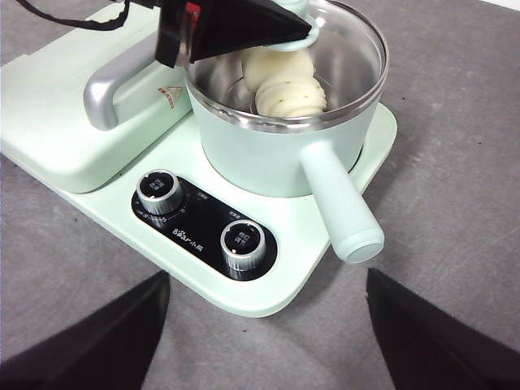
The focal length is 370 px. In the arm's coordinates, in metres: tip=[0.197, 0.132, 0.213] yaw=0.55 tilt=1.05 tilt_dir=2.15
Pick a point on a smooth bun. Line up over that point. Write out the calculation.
Smooth bun: pixel (262, 65)
Where the gripper would land: below the picture
Offset right in the picture: about -0.007 m
Offset up in the picture: about 0.225 m
Picture right, in the arm's axes = (cos(yaw), sin(yaw)) = (cos(0.55), sin(0.55)) = (0.853, 0.523)
Picture up, in the arm's axes = (-sin(yaw), cos(yaw)) = (-0.523, 0.853)
Move = offset right * picture right + offset up * picture up = -0.007 * (0.853, 0.523) + 0.225 * (-0.523, 0.853) = (-0.124, 0.188) m
New position = tip + move = (0.197, 0.132) + (-0.124, 0.188) = (0.073, 0.320) m
Distance to move = sqrt((-0.124)^2 + 0.188^2) = 0.225 m
Lined up before the move (within 0.02 m)? 0.225 >= 0.02, so no
